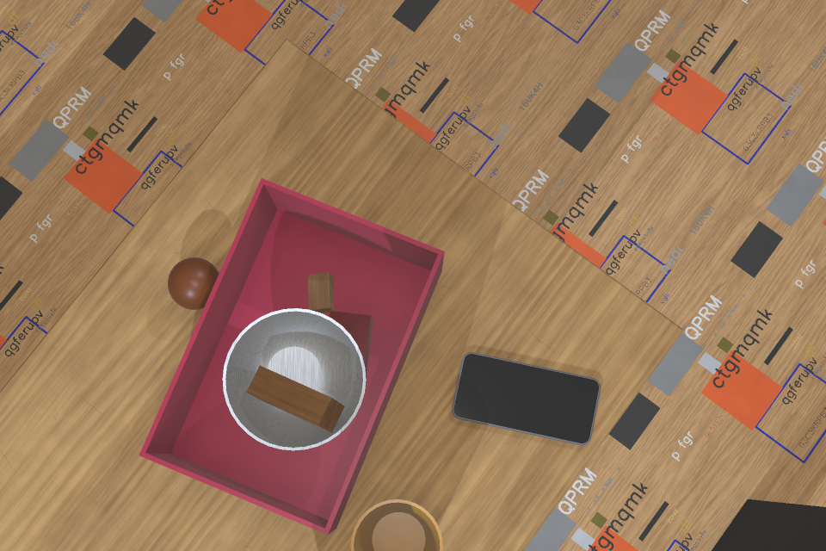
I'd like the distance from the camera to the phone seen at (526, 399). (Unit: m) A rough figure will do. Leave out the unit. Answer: 1.3
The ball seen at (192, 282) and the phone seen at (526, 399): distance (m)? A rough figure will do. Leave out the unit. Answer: 0.4
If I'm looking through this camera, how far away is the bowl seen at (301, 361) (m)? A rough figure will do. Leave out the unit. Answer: 1.2
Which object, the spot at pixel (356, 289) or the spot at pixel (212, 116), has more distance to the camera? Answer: spot at pixel (212, 116)
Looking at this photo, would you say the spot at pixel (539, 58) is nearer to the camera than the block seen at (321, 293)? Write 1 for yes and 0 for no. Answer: 0
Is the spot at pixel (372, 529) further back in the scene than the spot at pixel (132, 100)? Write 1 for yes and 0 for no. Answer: 0
